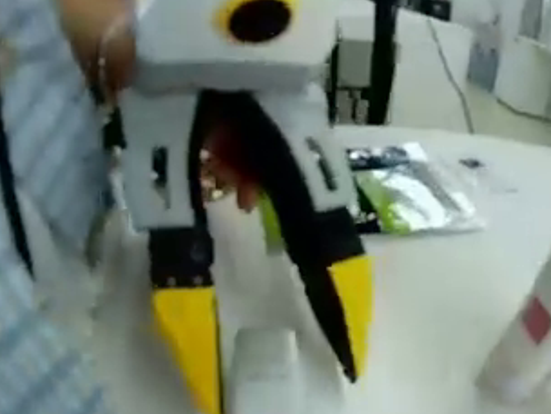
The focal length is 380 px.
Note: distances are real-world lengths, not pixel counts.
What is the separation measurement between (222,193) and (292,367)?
6.63 inches

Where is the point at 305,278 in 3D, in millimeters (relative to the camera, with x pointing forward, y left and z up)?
(163, -13, -31)

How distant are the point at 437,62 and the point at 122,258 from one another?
1901 mm

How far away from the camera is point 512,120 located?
8.519ft

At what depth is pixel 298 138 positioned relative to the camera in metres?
0.17

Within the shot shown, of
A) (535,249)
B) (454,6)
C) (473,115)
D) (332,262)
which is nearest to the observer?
(332,262)

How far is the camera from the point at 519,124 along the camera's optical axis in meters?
2.55

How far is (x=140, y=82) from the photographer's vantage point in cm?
14.1

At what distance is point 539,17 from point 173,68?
3923mm

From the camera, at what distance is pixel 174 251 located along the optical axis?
0.13 m

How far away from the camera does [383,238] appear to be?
9.40 inches

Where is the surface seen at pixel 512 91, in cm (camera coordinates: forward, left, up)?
(272.8, -198.1, 110.5)

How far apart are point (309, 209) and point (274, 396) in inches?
2.95

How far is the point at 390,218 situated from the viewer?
0.825ft

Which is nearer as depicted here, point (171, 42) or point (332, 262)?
point (171, 42)

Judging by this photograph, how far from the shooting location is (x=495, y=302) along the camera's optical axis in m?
0.19

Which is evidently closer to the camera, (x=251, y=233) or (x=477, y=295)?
(x=477, y=295)

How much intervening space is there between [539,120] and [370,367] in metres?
3.56

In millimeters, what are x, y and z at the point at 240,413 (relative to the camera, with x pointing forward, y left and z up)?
(116, 12, -70)

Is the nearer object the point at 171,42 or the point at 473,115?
the point at 171,42

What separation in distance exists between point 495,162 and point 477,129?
233.8 cm

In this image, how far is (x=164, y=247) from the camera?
0.422 ft

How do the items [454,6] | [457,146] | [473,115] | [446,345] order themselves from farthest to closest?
[454,6], [473,115], [457,146], [446,345]
